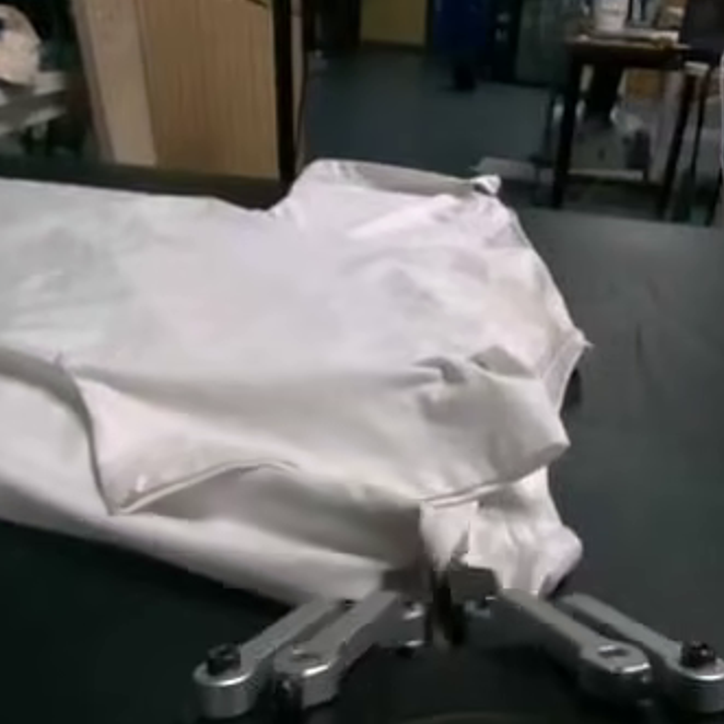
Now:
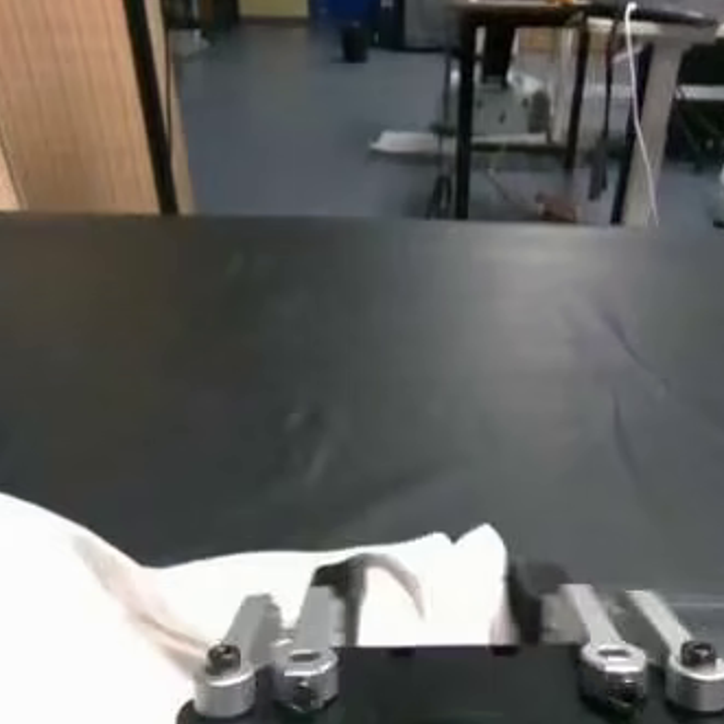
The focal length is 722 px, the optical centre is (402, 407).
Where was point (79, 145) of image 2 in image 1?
[213, 144]
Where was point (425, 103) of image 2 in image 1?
[527, 135]
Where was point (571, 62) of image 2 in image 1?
[675, 105]
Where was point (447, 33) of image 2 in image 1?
[555, 69]
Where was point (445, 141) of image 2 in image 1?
[542, 170]
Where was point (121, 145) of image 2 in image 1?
[249, 146]
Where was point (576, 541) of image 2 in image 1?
[595, 397]
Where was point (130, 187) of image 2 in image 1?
hidden
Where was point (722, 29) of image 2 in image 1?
out of view
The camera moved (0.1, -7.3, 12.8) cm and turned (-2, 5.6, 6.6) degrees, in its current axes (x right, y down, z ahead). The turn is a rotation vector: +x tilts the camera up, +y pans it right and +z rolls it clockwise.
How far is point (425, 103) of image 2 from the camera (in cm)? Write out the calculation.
Match in image 1: (527, 135)
Lens distortion: small
With the camera's turn undone = (527, 135) rotated by (2, -5.6, -6.6) degrees = (423, 100)
Parallax in y = 100 − 103 = -3 px, too small to triangulate
Depth by eye ≈ 415.9 cm
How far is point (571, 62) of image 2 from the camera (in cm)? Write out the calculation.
Match in image 1: (675, 105)
Lens distortion: small
With the camera's turn undone = (675, 105) rotated by (2, -5.6, -6.6) degrees = (564, 59)
Parallax in x = 564 − 571 = -7 px, too small to triangulate
Depth by eye ≈ 333.7 cm
